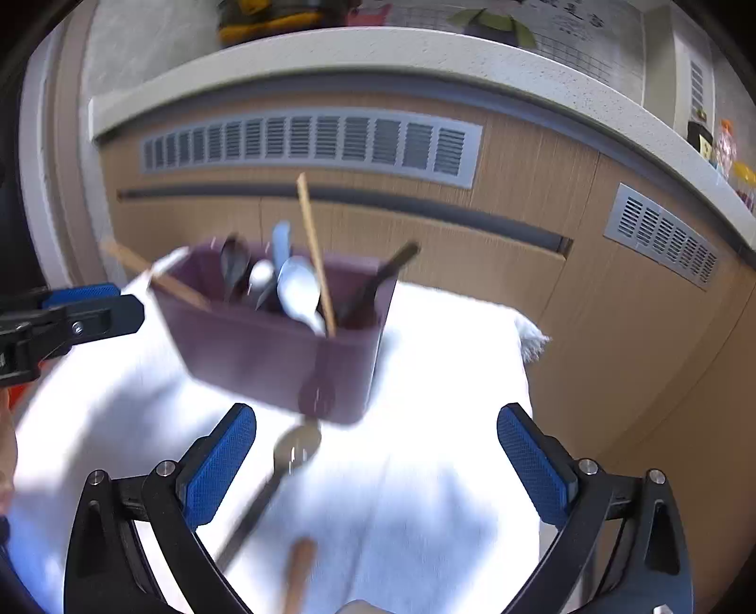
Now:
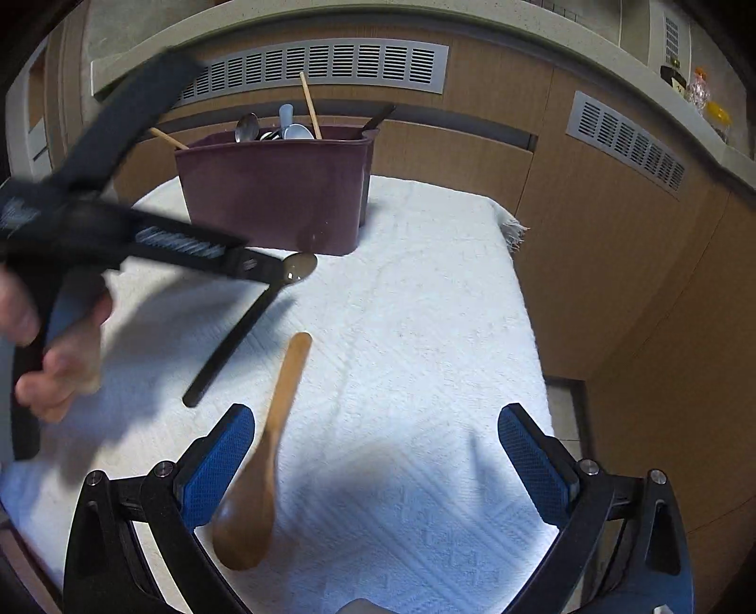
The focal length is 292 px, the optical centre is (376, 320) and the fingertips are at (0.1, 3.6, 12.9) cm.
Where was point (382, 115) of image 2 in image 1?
[399, 262]
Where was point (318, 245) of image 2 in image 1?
[323, 408]
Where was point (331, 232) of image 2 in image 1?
[338, 397]
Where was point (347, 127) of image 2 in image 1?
[358, 267]
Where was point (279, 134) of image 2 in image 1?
[274, 280]
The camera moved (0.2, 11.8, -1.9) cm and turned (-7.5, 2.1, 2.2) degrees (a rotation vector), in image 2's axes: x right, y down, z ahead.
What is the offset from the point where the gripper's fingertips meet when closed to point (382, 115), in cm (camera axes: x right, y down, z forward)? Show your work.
In image 1: (399, 262)
Lens distortion: too large to triangulate
Depth ≈ 21.7 cm
Right of the camera ≈ 0.6 cm
Down from the camera ≈ -18.6 cm
From the fingertips = (right, down, depth) − fingertips = (0.6, -18.6, 21.7) − (0.1, 3.6, 12.9) = (0.5, -22.2, 8.8) cm
Would the fingertips close on that exact spot? no
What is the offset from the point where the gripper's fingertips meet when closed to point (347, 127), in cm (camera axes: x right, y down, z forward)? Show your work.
In image 1: (358, 267)
Lens distortion: too large to triangulate
Depth ≈ 23.1 cm
Right of the camera ≈ -2.7 cm
Down from the camera ≈ -18.3 cm
From the fingertips = (right, down, depth) − fingertips = (-2.7, -18.3, 23.1) − (0.1, 3.6, 12.9) = (-2.8, -21.9, 10.2) cm
Would the fingertips close on that exact spot? no
